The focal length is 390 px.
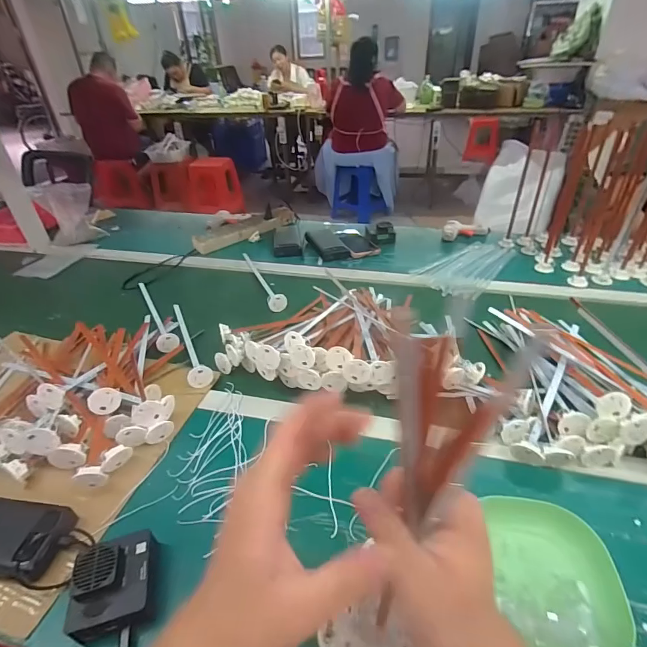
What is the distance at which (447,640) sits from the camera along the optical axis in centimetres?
20.0

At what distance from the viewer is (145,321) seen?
74.3 centimetres

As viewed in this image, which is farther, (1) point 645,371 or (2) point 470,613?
(1) point 645,371

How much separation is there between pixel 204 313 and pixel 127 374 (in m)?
0.233

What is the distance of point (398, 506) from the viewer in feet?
0.718

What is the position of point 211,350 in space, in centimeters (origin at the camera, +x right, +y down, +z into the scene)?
(-20.9, 5.0, 72.1)

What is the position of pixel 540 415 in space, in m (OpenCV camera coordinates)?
(0.293, 0.124, 0.520)

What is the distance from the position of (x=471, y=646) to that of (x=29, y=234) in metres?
1.416

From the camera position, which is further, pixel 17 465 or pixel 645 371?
pixel 645 371

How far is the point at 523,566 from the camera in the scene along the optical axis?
398 millimetres

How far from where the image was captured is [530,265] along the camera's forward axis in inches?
37.78

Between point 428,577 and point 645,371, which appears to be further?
point 645,371

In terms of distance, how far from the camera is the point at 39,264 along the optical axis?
106.5cm

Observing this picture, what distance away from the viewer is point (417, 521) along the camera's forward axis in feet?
0.717

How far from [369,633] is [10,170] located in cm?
136.8

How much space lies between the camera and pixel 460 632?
202 millimetres

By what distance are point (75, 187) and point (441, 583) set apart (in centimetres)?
139.6

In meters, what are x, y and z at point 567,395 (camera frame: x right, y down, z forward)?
(0.352, 0.103, 0.556)

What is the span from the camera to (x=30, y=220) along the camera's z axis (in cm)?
114.9

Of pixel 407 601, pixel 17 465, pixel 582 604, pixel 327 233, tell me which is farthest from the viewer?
pixel 327 233

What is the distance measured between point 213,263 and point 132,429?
1.910ft

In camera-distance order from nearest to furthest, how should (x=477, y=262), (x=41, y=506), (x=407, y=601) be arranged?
1. (x=407, y=601)
2. (x=41, y=506)
3. (x=477, y=262)

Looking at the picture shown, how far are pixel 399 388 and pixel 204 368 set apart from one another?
12.28 inches
